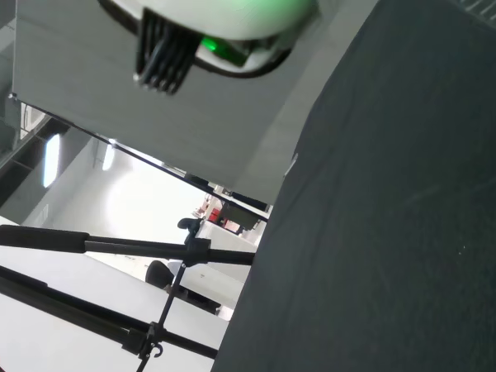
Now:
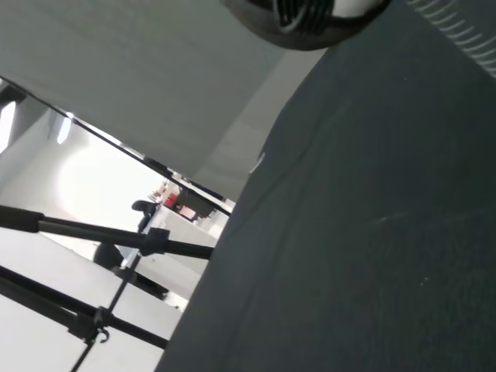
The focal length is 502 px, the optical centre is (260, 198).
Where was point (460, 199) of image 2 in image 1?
[493, 162]
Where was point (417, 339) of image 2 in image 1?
[458, 310]
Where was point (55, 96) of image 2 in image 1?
[94, 123]
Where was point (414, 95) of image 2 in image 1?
[439, 68]
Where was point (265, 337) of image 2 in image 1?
[308, 331]
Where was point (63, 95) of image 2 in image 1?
[102, 122]
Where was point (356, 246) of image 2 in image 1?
[391, 227]
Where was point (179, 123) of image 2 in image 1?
[214, 137]
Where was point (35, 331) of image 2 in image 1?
[94, 352]
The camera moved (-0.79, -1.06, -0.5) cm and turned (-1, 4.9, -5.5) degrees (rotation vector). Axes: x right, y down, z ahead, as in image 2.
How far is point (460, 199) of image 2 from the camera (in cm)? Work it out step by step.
Match in image 1: (493, 162)
Lens distortion: small
With the camera's turn undone = (493, 162) rotated by (1, -4.9, 5.5) degrees = (446, 174)
Parallax in y = 174 - 199 = -25 px
Pixels from centre = 174 - 198 = -24 px
Depth = (focal length * move down - pixels from centre * move ahead) / parallax = (502 * (-1.06) - (-24) * (-0.5)) / (-25) = (-532.12 - 12) / (-25) = -544.12 / (-25) = 21.8 cm
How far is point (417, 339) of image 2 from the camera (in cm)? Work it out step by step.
Match in image 1: (458, 310)
Lens distortion: small
With the camera's turn undone = (458, 310) rotated by (1, -4.9, 5.5) degrees = (399, 314)
Parallax in y = 314 - 339 = -25 px
Pixels from centre = 314 - 198 = 116 px
Depth = (focal length * move down - pixels from centre * move ahead) / parallax = (502 * (-1.06) - 116 * (-0.5)) / (-25) = (-532.12 - (-58)) / (-25) = -474.12 / (-25) = 19.0 cm
